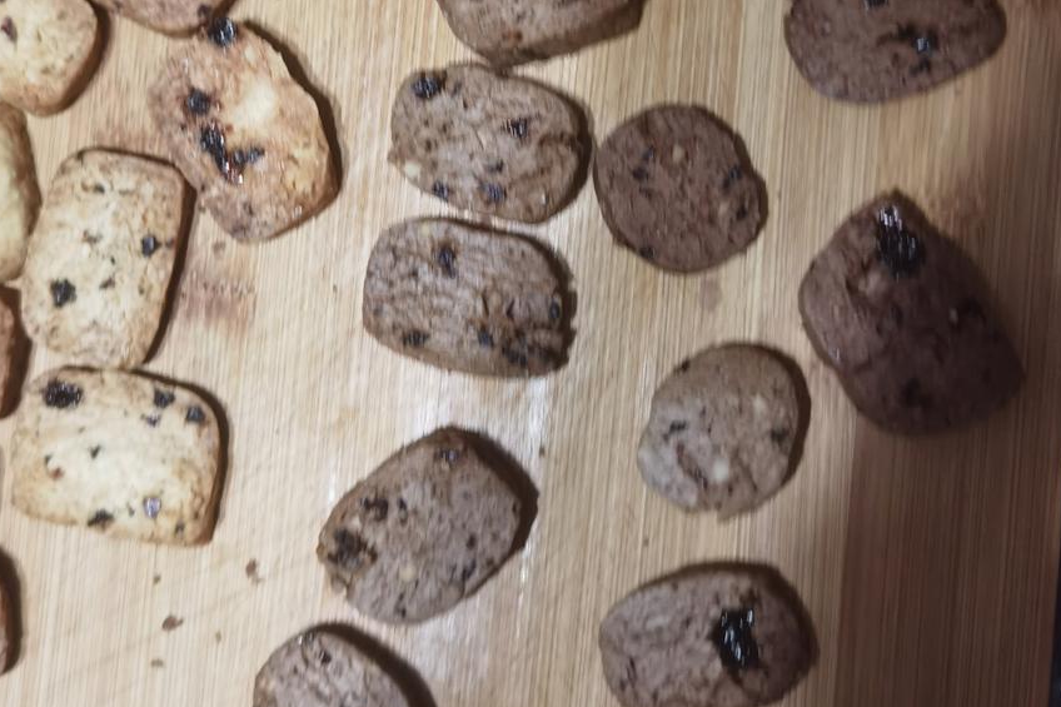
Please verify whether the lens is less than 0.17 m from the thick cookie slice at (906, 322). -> nope
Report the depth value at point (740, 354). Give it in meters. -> Around 0.380 m.
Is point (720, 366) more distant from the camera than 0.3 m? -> yep
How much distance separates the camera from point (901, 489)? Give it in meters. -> Maybe 0.377 m.
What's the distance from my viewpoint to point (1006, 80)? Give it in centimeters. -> Around 37.7 cm.
